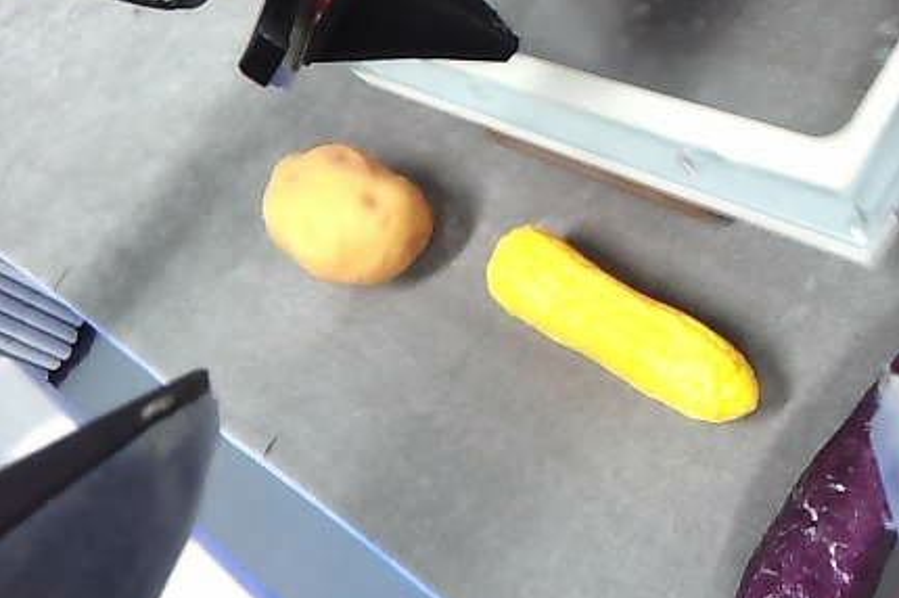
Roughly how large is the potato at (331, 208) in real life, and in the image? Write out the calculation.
True span ≈ 8.4 cm
Opposite edges: (274, 171), (413, 261)
Span in the image = √((413 − 274)² + (261 − 171)²) = 166 px
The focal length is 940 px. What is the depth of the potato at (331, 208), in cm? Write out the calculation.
Distance from the camera = focal length × true span / span in the image = 940 × 8.4 / 166 = 47.6 cm
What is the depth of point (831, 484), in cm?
30.5
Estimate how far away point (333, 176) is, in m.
0.445
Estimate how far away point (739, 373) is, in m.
0.347
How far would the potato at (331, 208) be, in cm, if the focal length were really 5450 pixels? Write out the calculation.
Distance from the camera = focal length × true span / span in the image = 5450 × 8.4 / 166 = 275.8 cm
